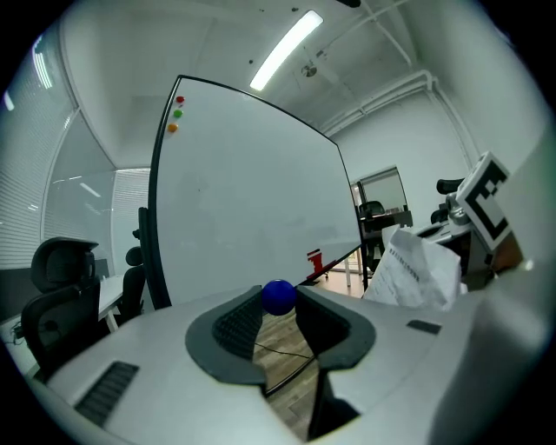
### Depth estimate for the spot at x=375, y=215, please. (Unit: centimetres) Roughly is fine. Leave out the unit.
136

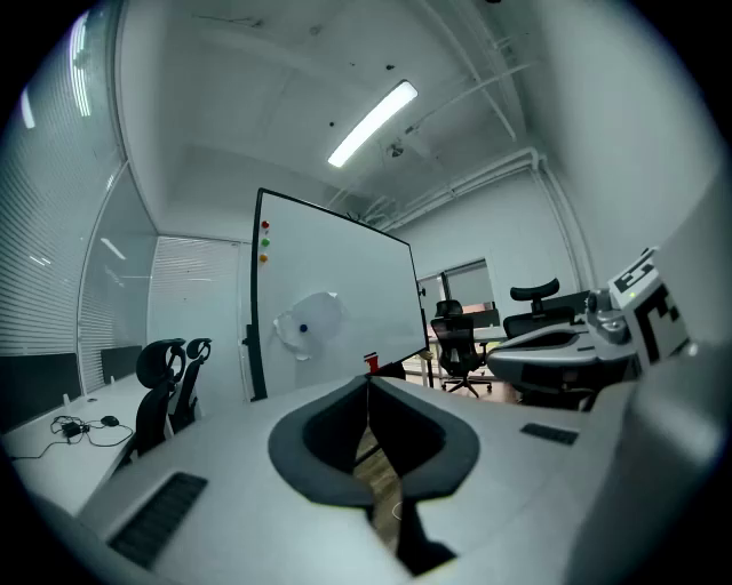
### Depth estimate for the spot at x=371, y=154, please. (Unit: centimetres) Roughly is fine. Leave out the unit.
228

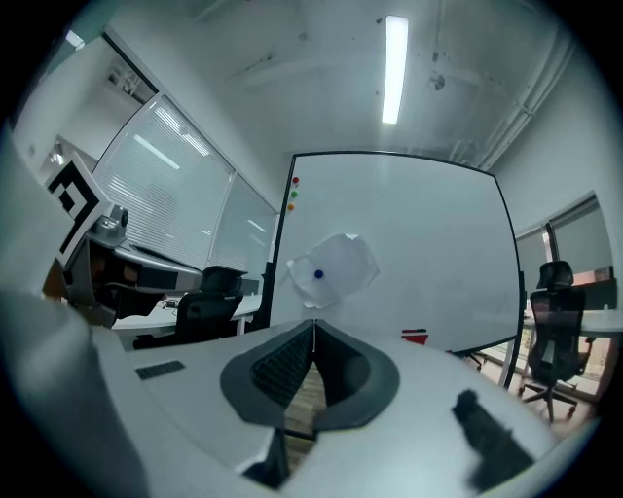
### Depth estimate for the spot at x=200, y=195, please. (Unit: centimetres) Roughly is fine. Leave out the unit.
128

